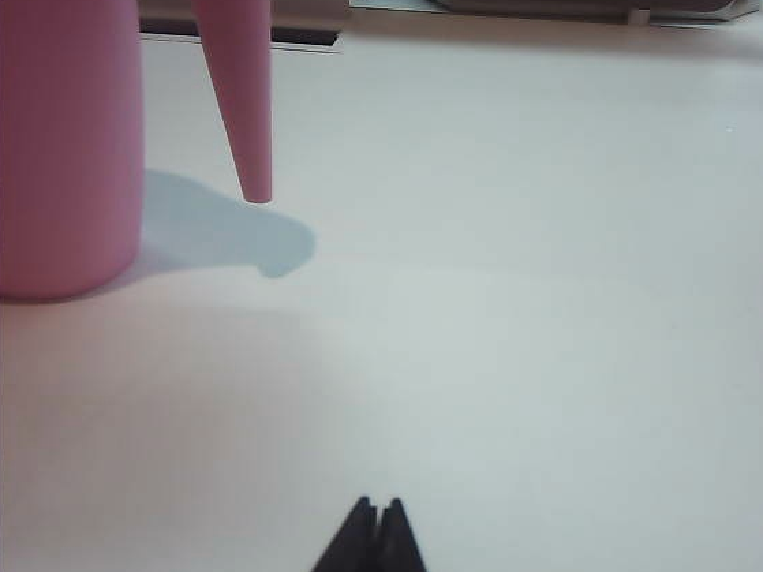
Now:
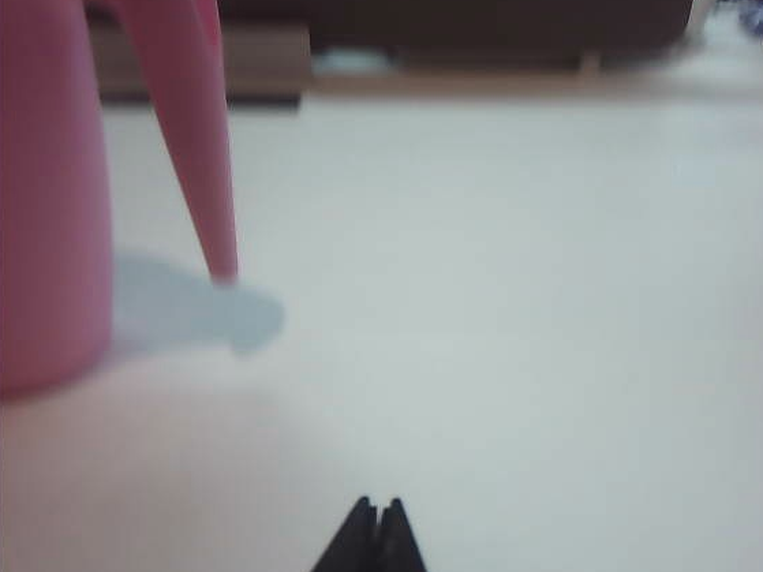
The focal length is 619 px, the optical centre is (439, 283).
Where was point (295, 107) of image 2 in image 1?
[333, 46]
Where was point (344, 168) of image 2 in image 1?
[379, 107]
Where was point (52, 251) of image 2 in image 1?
[83, 153]
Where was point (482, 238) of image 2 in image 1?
[518, 182]
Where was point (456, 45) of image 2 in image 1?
out of view
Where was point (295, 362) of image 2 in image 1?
[322, 288]
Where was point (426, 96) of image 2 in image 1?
[466, 42]
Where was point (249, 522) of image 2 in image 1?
[269, 435]
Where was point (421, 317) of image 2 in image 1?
[451, 254]
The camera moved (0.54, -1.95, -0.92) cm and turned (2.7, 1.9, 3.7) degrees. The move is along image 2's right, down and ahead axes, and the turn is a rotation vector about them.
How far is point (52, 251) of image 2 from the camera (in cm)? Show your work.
Match in image 1: (83, 153)
Lens distortion: small
Without the rotation = (83, 153) rotated by (-2.7, -1.9, -3.7) degrees = (51, 205)
Parallax in y = 205 - 251 = -46 px
Pixels from centre = 205 - 283 = -78 px
Depth = (focal length · move down - pixels from centre · move ahead) / parallax = (619 · (-1.95) - (-78) · (-0.92)) / (-46) = (-1207.05 - 71.76) / (-46) = -1278.81 / (-46) = 27.8 cm
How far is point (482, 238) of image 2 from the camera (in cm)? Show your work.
Match in image 1: (518, 182)
Lens distortion: small
Without the rotation = (518, 182) rotated by (-2.7, -1.9, -3.7) degrees = (491, 208)
Parallax in y = 208 - 238 = -30 px
Pixels from centre = 208 - 283 = -75 px
Depth = (focal length · move down - pixels from centre · move ahead) / parallax = (619 · (-1.95) - (-75) · (-0.92)) / (-30) = (-1207.05 - 69) / (-30) = -1276.05 / (-30) = 42.5 cm
